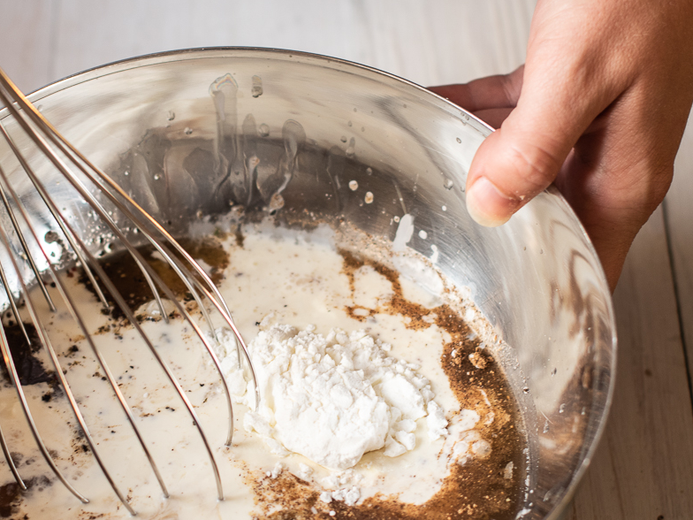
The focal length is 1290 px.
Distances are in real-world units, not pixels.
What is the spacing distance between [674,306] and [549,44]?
0.26 m

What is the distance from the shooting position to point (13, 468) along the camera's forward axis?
27.2 inches

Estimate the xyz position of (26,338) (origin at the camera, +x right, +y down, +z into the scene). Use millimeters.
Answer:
(-195, 48, 773)

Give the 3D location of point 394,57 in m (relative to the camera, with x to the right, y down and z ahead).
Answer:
(0.04, -0.16, 1.01)

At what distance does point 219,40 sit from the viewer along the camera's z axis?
0.99 metres

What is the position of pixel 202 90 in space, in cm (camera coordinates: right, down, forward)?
(-9, -11, 82)

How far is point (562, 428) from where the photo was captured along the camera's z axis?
735 mm

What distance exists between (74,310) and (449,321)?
0.27m

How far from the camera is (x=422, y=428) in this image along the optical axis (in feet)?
2.46

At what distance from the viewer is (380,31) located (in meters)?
1.02

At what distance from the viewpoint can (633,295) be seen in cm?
89

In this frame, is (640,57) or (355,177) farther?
(355,177)

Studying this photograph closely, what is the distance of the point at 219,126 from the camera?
0.84 m

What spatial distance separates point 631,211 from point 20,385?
1.20 ft

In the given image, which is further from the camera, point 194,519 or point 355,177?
point 355,177

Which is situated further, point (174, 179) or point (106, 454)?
point (174, 179)

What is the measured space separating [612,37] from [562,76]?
0.04 meters

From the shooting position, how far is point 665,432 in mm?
833

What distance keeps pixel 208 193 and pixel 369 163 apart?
0.11 meters

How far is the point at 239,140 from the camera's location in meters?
0.85

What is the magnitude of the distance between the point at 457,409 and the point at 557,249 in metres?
0.11
